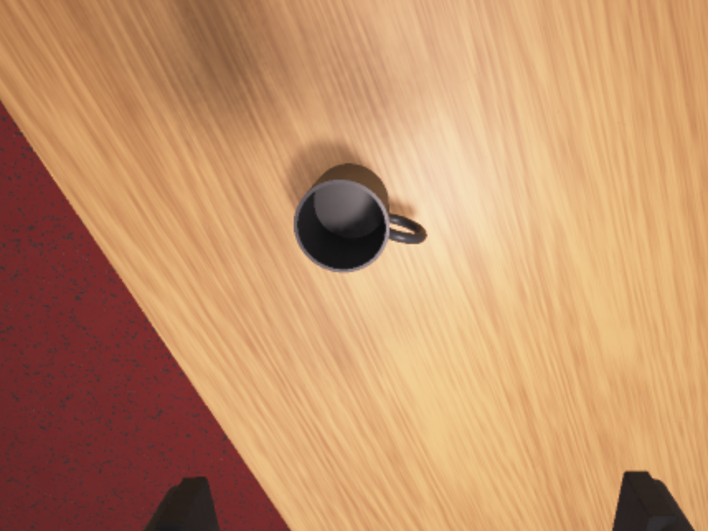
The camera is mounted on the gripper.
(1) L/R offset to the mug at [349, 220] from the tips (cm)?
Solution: Something like 6.4 cm left.
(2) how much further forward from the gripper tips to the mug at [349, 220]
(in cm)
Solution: Around 36.9 cm to go.
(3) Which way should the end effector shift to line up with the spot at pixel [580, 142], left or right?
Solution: Confirmed: right.
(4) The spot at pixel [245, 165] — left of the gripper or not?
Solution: Yes.
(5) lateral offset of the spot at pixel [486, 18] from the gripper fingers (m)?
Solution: My estimate is 0.065 m right.
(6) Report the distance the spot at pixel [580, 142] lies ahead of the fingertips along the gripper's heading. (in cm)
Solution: About 38.5 cm along the axis.
